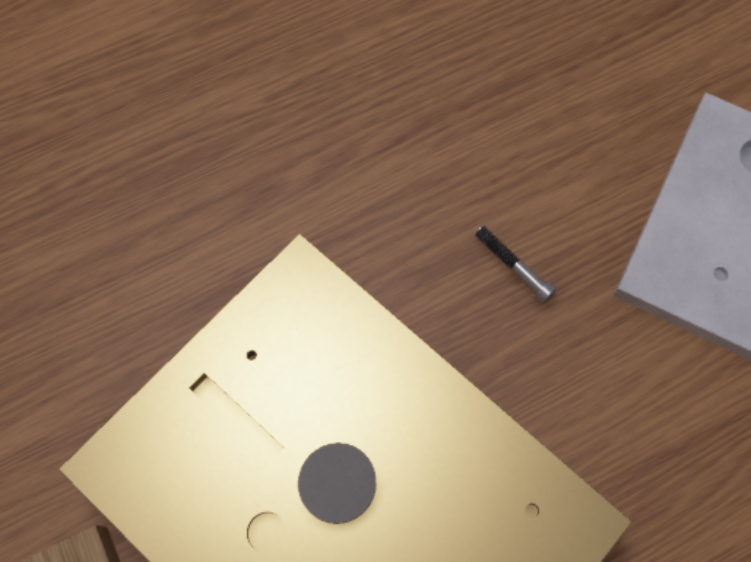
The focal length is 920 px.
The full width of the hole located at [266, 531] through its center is 1.7 cm.
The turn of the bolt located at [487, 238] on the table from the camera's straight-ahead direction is 40°.
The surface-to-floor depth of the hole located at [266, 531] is 0.5 cm.
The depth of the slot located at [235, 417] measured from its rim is 0.9 cm.
